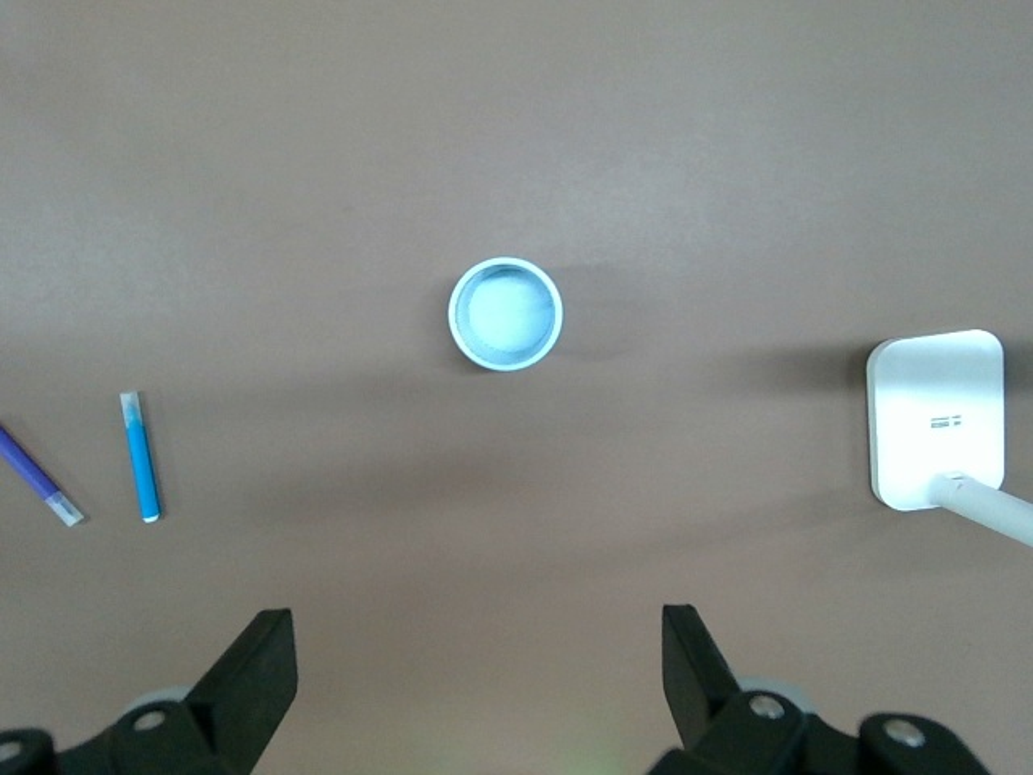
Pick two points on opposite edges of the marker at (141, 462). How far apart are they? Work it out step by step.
Real size ~ 12.8 cm
Endpoints: (128, 393), (152, 520)
Size in pixels = sqrt((152 - 128)**2 + (520 - 393)**2) = 129 px
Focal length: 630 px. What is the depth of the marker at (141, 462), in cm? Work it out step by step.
Distance = focal length * real size / size in pixels = 630 * 12.8 / 129 = 62.5 cm
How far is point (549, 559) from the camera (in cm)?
63.1
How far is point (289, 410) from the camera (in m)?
0.610
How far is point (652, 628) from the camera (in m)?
0.643
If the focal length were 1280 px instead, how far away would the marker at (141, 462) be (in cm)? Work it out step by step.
Distance = focal length * real size / size in pixels = 1280 * 12.8 / 129 = 127.0 cm
